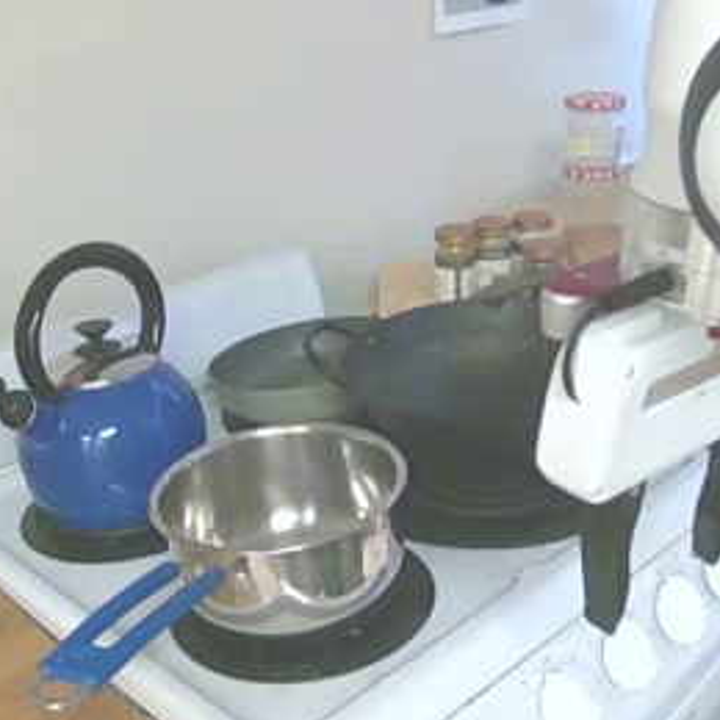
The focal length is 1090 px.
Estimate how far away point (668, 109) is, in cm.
47.3
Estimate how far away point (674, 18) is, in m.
0.462
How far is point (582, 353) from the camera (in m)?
0.472
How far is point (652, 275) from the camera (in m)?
0.488
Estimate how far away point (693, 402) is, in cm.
51.7
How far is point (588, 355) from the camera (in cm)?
47.4
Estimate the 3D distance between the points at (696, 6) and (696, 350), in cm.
15.3
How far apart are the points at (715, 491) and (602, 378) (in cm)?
17.5
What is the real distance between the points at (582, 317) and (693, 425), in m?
0.102
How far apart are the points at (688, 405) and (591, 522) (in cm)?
7.8
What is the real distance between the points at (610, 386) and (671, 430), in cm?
6.3
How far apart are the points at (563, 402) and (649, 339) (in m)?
0.046
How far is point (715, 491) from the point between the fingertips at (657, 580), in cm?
5.9
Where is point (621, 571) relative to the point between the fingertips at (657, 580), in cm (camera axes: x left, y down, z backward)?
3.4, -1.5, 5.2
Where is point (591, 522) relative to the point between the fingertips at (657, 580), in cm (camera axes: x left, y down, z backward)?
4.8, -3.9, 4.9
